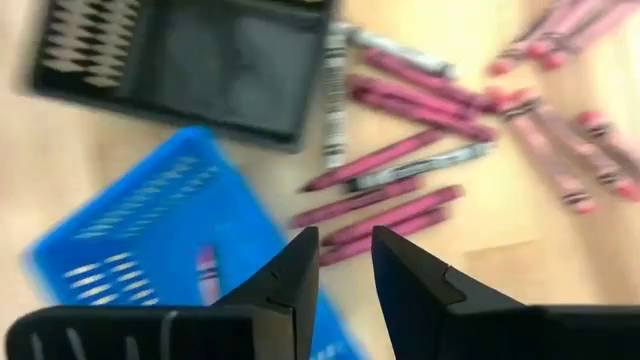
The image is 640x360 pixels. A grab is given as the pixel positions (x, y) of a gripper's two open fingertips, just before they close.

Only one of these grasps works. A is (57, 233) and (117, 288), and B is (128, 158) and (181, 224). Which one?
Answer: B

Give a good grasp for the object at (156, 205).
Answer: [[124, 159], [167, 237]]

